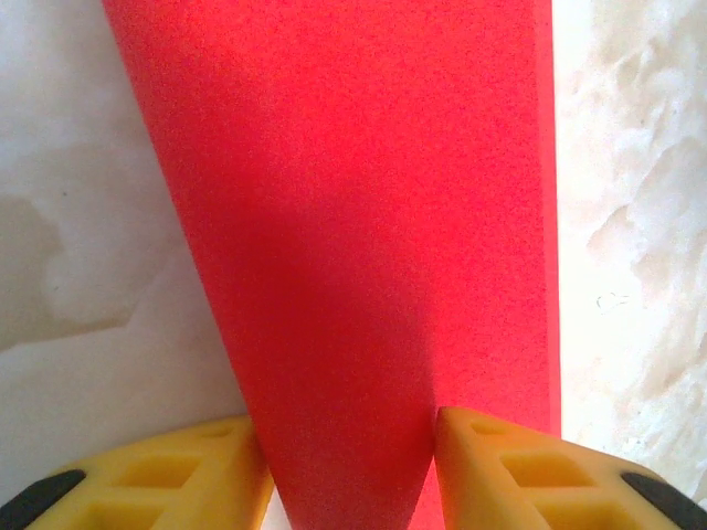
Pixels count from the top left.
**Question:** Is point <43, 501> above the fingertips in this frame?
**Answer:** no

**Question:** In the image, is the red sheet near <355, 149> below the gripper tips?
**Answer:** no

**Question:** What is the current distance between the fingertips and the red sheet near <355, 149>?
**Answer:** 2.3 inches

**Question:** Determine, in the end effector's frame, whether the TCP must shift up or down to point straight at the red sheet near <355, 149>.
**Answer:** up

